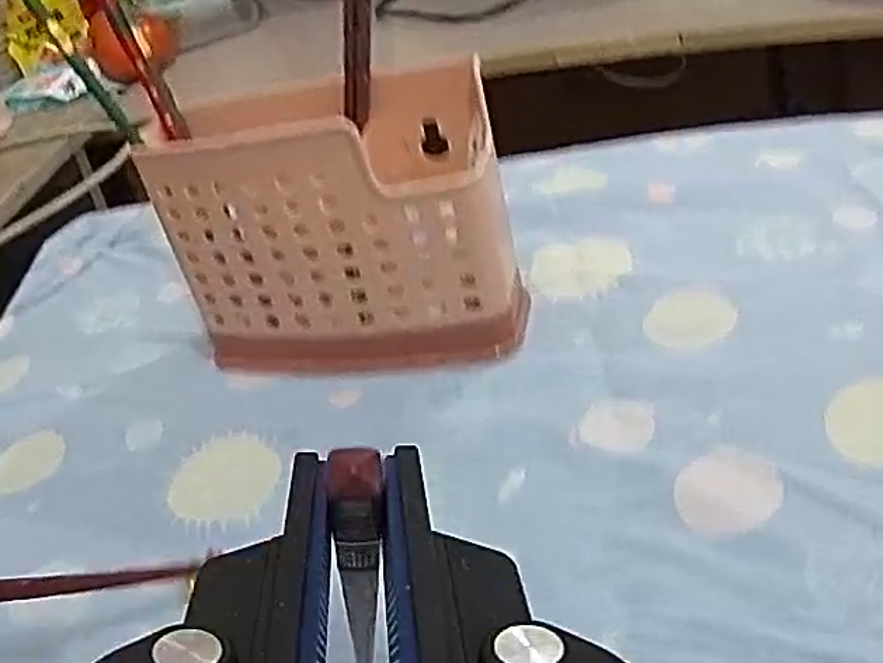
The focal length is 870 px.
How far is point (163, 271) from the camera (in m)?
0.647
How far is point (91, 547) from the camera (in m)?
0.415
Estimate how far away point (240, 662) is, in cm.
7.7
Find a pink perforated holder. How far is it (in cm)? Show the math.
Location: (326, 245)
Endpoints: (303, 86), (360, 370)
Apparent size = sqrt((360 - 303)^2 + (370 - 86)^2) = 290 px
True size ≈ 16.0 cm
Distance from the camera = focal length * true size / apparent size = 870 * 16.0 / 290 = 48.0 cm
